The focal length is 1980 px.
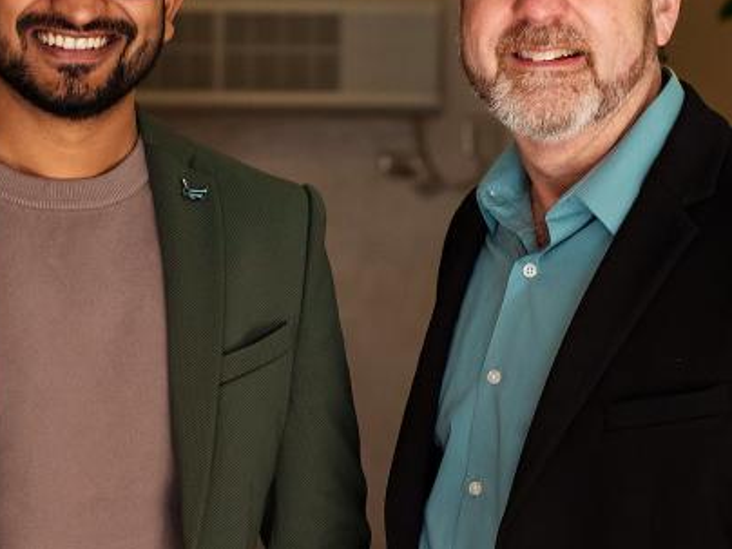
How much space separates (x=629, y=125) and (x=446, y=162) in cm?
420

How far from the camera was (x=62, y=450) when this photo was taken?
177 centimetres

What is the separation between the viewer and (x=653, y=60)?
1.80 meters

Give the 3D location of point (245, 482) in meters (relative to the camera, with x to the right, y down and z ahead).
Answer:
(-0.11, 0.19, 1.84)

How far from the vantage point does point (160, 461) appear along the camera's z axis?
1.79 metres

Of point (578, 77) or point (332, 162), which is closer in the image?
point (578, 77)

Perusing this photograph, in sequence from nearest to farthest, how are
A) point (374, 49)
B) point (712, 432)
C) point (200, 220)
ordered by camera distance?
point (712, 432)
point (200, 220)
point (374, 49)

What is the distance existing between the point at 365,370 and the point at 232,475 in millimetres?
4197

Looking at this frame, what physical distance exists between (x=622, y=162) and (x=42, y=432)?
1.87 ft

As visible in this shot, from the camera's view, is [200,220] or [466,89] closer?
[200,220]

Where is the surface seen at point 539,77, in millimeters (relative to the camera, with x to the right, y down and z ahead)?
(152, -174, 1757)

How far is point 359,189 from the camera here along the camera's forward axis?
600 centimetres

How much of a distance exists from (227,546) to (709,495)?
1.54ft

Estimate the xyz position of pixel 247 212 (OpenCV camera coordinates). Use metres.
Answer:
(-0.11, -0.06, 1.90)

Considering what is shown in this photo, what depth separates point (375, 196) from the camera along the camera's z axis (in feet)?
19.7

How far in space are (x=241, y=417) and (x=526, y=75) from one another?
41 cm

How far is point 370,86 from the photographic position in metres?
5.78

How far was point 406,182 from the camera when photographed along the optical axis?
19.7ft

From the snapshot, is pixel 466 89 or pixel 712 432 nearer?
pixel 712 432

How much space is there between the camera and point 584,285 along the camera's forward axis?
175 cm

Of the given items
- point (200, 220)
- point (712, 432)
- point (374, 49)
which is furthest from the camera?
point (374, 49)

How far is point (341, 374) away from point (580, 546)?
1.32ft

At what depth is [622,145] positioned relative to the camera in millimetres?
1758
